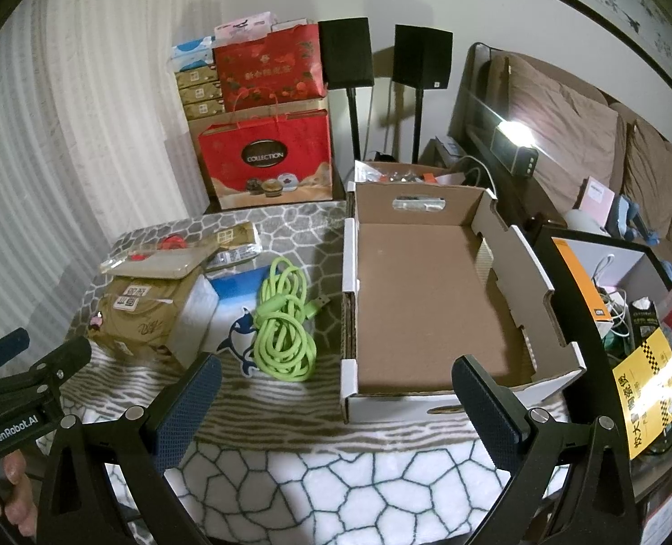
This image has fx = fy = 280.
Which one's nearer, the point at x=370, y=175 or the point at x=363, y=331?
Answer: point at x=363, y=331
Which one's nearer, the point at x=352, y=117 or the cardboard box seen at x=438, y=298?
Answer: cardboard box seen at x=438, y=298
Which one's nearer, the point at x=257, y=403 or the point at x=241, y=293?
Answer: point at x=257, y=403
